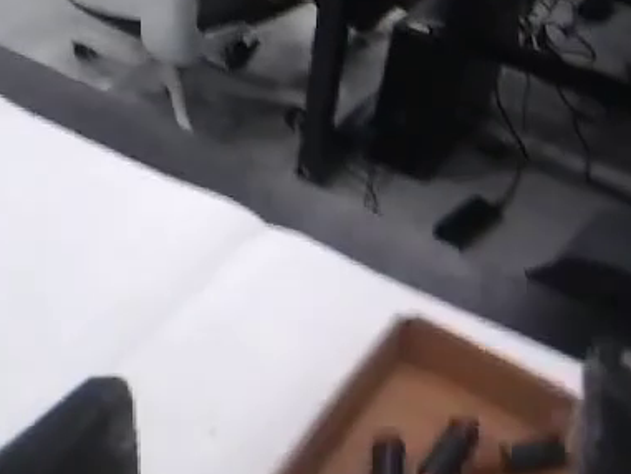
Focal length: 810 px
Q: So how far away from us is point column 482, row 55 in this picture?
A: 1.889m
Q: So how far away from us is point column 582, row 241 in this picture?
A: 1.139m
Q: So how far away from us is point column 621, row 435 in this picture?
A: 0.103m
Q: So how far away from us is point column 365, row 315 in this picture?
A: 0.584m
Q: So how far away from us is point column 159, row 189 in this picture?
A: 0.660m
